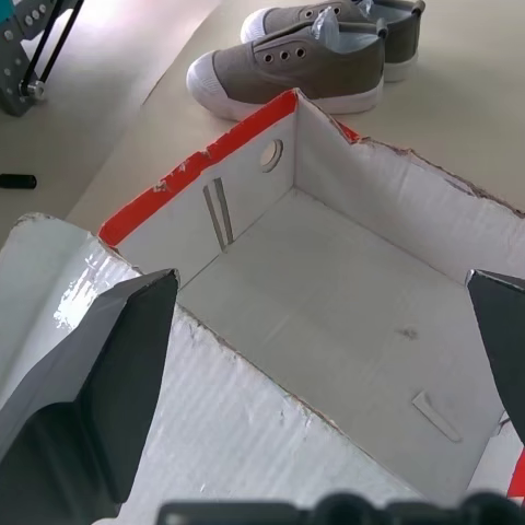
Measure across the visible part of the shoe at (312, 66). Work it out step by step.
Actual size ≈ 16.2 cm
Endpoints: (187, 74), (383, 63)
Size in the image = √((383 - 187)² + (74 - 63)²) = 196 px
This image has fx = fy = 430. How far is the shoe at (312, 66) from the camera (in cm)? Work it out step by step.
Distance = focal length · actual size / size in the image = 430 · 16.2 / 196 = 35.5 cm
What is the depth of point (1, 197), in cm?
30.7
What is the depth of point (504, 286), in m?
0.089
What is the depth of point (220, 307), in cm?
26.1
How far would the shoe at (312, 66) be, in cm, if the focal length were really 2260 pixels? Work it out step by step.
Distance = focal length · actual size / size in the image = 2260 · 16.2 / 196 = 186.8 cm
